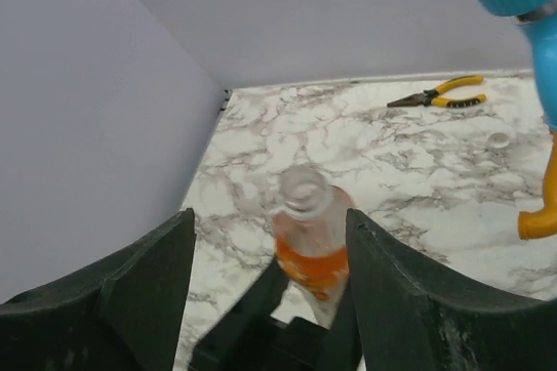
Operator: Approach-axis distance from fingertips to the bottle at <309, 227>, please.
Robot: That'd be 4.9 cm.
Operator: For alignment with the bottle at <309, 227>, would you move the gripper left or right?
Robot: Right, I think.
